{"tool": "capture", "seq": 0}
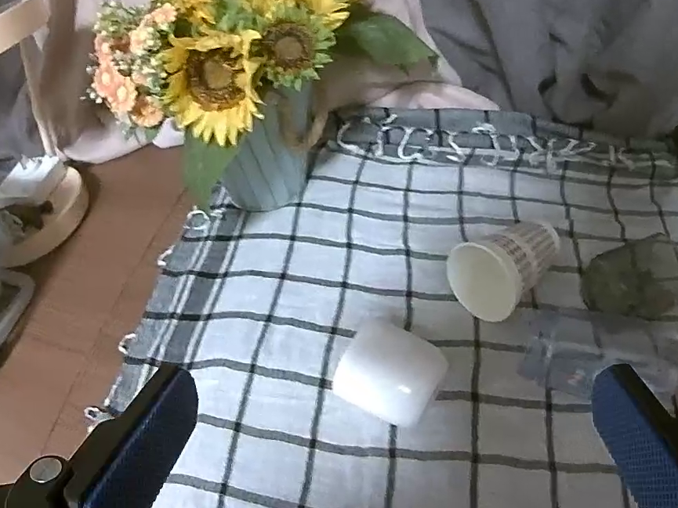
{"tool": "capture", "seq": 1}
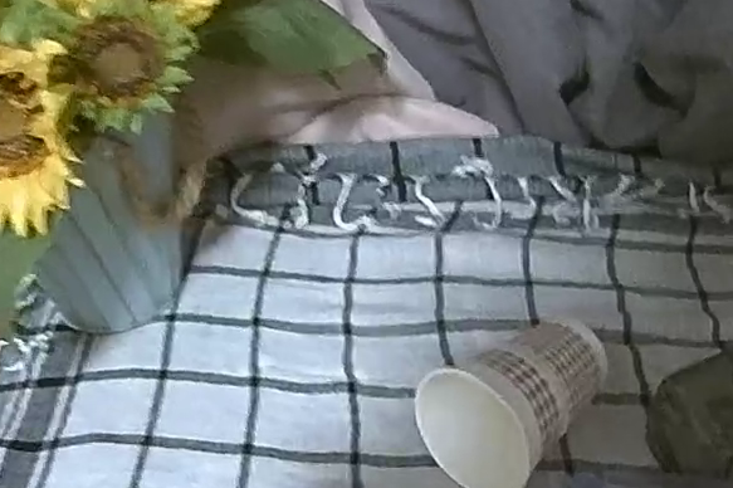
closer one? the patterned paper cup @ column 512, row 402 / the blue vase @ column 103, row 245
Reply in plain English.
Of the patterned paper cup @ column 512, row 402 and the blue vase @ column 103, row 245, the camera is closer to the patterned paper cup.
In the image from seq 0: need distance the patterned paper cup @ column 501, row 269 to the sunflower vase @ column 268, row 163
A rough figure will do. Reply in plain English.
From the patterned paper cup @ column 501, row 269 to the sunflower vase @ column 268, row 163 it is 0.26 metres.
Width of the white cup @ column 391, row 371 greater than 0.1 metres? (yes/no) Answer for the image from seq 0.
No
